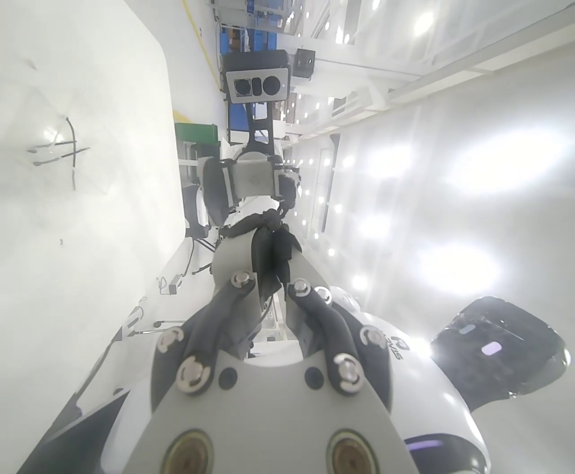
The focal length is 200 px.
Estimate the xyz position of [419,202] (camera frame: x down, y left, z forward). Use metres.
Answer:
(-0.617, -2.689, 3.778)

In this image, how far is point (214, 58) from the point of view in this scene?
13.139 ft

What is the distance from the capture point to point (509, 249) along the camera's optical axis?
2.740 metres

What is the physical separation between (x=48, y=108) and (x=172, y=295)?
248.5cm

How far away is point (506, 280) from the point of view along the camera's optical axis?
2.763 m

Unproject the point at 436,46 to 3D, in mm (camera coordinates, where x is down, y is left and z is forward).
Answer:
(-3286, -2787, 3495)

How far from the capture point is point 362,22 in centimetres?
432.7

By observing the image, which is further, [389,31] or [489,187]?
[389,31]

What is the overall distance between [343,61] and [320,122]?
1.797 m

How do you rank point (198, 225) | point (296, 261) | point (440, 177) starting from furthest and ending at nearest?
point (440, 177) → point (198, 225) → point (296, 261)

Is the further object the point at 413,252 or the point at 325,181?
the point at 325,181

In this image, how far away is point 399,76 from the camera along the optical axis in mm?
4066

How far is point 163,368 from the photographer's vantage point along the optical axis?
0.063m

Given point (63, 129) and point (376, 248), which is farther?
point (376, 248)

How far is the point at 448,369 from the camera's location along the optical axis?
0.445 meters

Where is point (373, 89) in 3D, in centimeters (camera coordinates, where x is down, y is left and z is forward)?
(-311.7, -208.2, 428.8)

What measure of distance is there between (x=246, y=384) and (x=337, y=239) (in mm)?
5985

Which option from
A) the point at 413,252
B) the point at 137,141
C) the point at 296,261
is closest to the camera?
the point at 296,261

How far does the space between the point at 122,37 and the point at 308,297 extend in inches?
23.71

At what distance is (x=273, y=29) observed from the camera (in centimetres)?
404.1

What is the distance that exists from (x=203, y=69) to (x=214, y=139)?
6.609ft

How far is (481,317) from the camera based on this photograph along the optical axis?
465 millimetres

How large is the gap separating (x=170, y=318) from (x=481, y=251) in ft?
14.469
